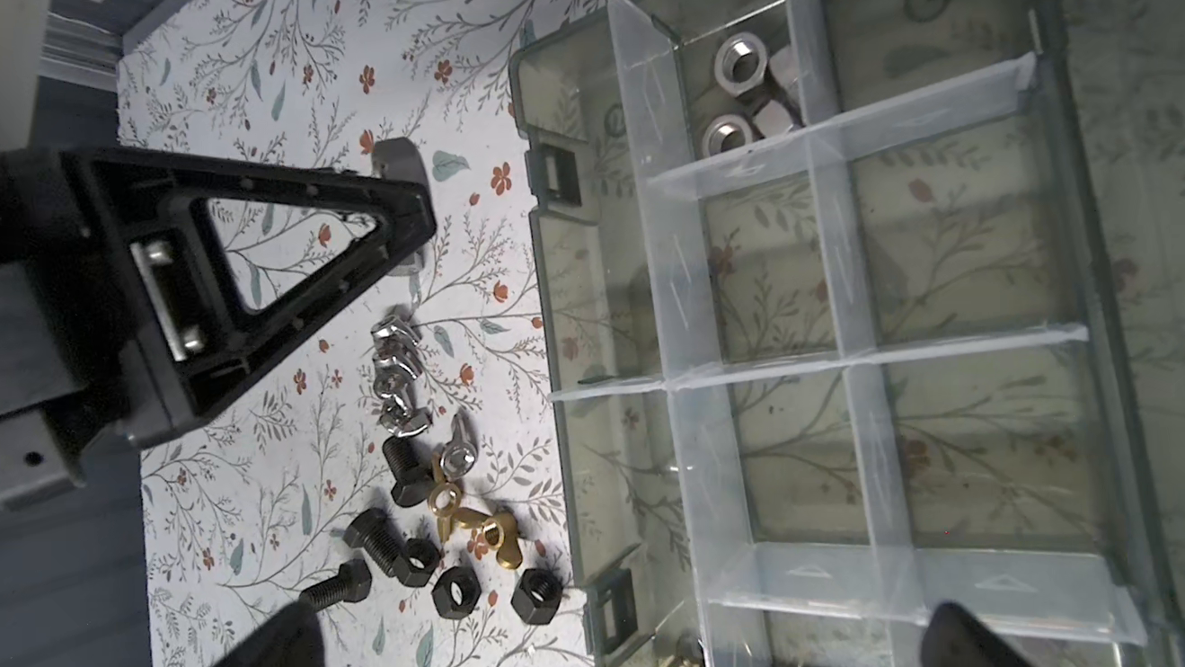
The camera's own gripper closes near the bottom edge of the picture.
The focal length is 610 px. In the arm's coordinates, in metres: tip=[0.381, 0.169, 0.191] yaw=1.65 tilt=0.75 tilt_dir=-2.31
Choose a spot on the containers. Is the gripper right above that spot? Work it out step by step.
Containers: at (568, 342)
Spot straight below the gripper: (856, 443)
Gap right in the image ≈ -0.117 m
Gap up in the image ≈ 0.038 m
Image right, in the arm's axes = (cos(yaw), sin(yaw)) = (cos(1.65), sin(1.65)) = (-0.079, 0.997)
Image up, in the arm's axes = (-sin(yaw), cos(yaw)) = (-0.997, -0.079)
Move = gap right * image right + gap up * image up = -0.117 * (-0.079, 0.997) + 0.038 * (-0.997, -0.079) = (-0.029, -0.120) m
Goal = tip + move = (0.381, 0.169) + (-0.029, -0.120) = (0.352, 0.049) m
Distance to move = sqrt((-0.029)^2 + (-0.120)^2) = 0.123 m
Lined up (within 0.02 m)? 0.123 >= 0.02, so no
